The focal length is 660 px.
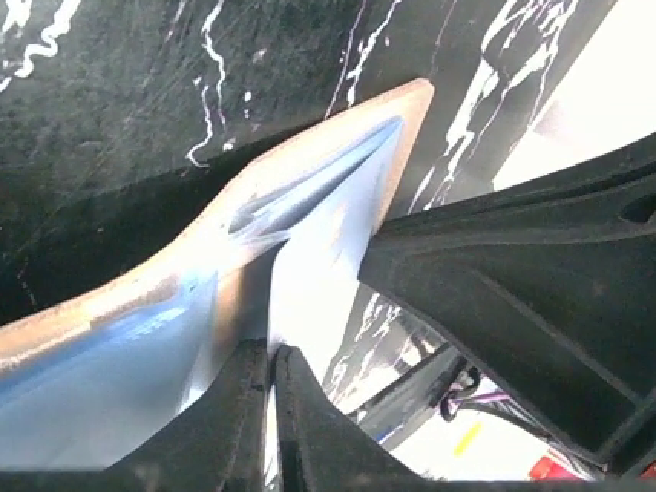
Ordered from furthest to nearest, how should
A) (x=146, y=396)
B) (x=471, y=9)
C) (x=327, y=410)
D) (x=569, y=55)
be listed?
(x=569, y=55), (x=471, y=9), (x=146, y=396), (x=327, y=410)

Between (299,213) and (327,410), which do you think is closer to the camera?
(327,410)

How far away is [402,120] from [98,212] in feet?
0.252

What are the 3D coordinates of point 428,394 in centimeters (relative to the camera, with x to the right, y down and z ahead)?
(7.2, 10.9, 48.7)

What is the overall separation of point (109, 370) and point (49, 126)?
0.049m

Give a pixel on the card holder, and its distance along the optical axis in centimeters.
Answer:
(103, 316), 10.7 centimeters

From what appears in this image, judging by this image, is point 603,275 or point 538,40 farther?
point 538,40

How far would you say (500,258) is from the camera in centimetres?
16.0

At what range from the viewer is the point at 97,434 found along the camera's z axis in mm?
122

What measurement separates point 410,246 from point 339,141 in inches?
1.79

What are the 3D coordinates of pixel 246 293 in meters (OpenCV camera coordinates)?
(-0.017, 0.010, 0.137)

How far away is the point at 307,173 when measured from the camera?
13.2 centimetres

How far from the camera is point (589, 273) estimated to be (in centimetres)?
14.8

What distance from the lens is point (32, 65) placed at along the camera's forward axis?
77mm

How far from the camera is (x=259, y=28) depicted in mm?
103

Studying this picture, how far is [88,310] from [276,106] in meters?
0.049

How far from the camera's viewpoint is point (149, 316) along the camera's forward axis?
0.381ft

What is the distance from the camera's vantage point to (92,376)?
0.112 m
